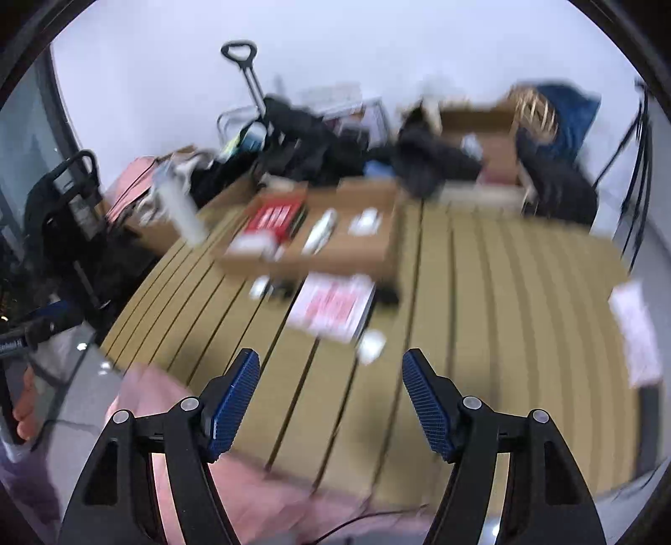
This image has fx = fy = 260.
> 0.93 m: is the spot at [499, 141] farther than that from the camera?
No.
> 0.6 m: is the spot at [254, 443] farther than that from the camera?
No.
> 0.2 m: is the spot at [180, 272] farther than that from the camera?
Yes.
